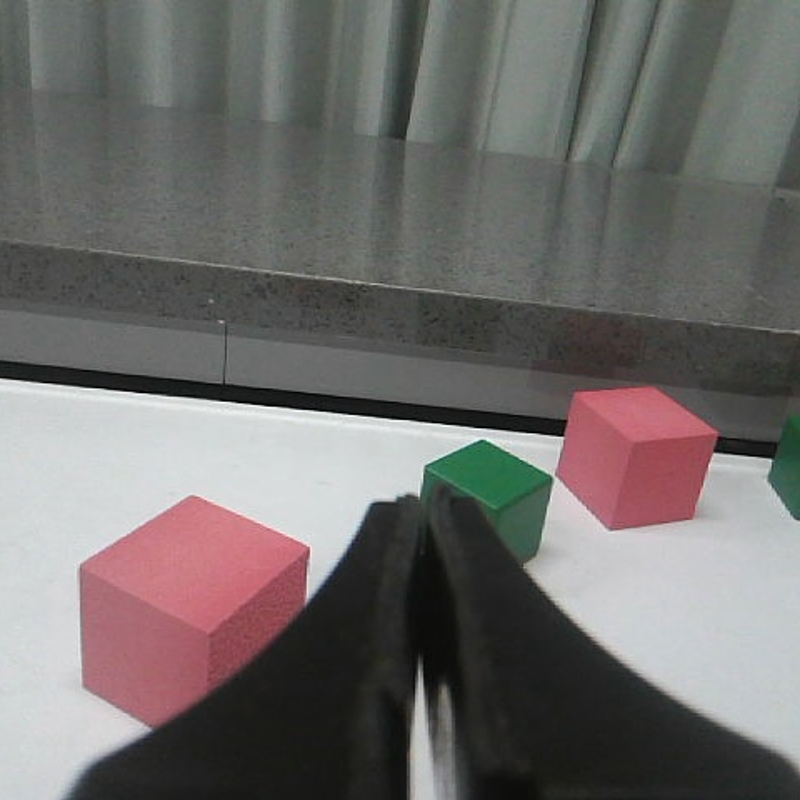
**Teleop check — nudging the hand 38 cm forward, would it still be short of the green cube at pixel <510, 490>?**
no

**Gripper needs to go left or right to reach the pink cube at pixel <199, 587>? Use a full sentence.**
Compared with the jaws, the pink cube at pixel <199, 587> is off to the left.

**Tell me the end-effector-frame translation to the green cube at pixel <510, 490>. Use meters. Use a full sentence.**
Measured from the fingertips in the gripper's frame, the green cube at pixel <510, 490> lies 0.048 m to the right, 0.127 m down and 0.259 m forward.

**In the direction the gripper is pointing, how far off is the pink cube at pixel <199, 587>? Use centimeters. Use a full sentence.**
For the fingertips to be even with the pink cube at pixel <199, 587>, the arm must advance 15.5 cm.

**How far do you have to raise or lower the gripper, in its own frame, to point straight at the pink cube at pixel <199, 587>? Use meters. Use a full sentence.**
In the gripper's frame, the vertical correction needed to align with the pink cube at pixel <199, 587> is 0.108 m down.

